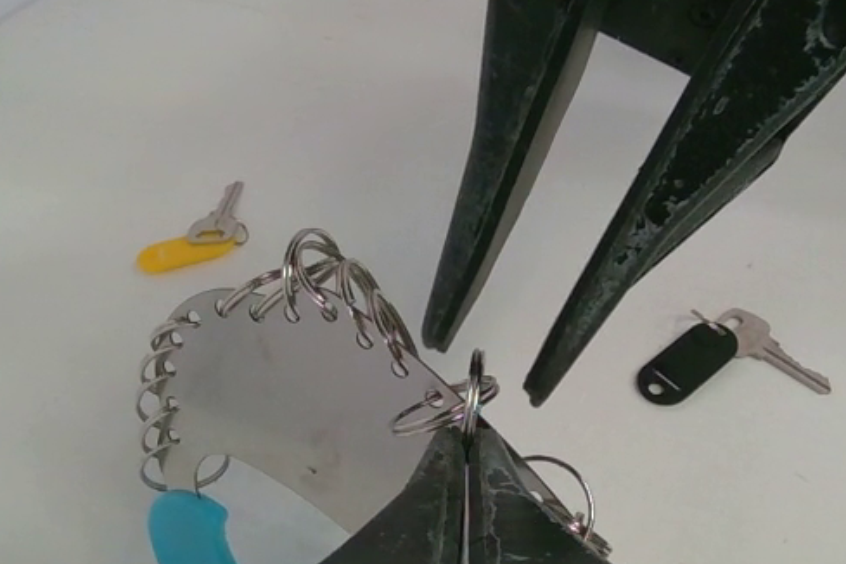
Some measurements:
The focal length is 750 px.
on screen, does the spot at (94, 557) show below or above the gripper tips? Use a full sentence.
The spot at (94, 557) appears below the gripper tips in the frame.

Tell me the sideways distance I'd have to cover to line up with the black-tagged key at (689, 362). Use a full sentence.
Measured left/right from the fingertips, the black-tagged key at (689, 362) sits 8.8cm to the right.

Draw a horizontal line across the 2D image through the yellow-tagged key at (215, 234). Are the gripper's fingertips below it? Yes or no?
Yes.

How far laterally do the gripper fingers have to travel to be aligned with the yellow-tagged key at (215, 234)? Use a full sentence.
Lining my fingers up with the yellow-tagged key at (215, 234) takes a sideways move of 12.7cm to the left.

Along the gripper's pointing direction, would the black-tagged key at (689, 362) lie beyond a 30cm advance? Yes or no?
no

